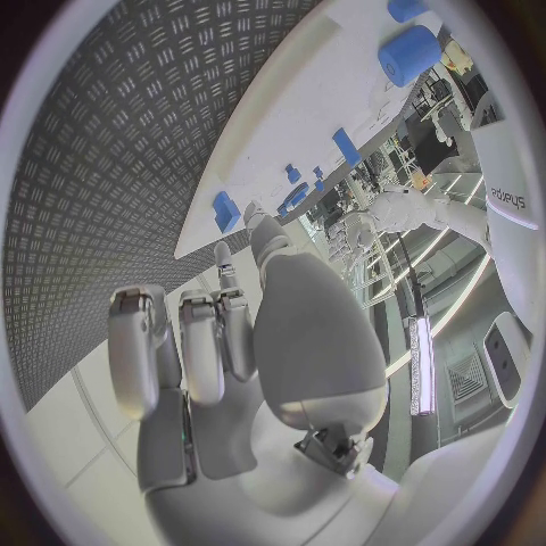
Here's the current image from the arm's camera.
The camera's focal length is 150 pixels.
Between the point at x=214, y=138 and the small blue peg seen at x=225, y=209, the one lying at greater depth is the small blue peg seen at x=225, y=209.
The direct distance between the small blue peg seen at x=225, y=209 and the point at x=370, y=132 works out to 31.4 cm.
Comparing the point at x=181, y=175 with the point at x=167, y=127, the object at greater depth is the point at x=181, y=175.
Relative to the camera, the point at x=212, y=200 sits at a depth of 13.2 cm.
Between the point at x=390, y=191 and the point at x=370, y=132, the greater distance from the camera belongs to the point at x=390, y=191.
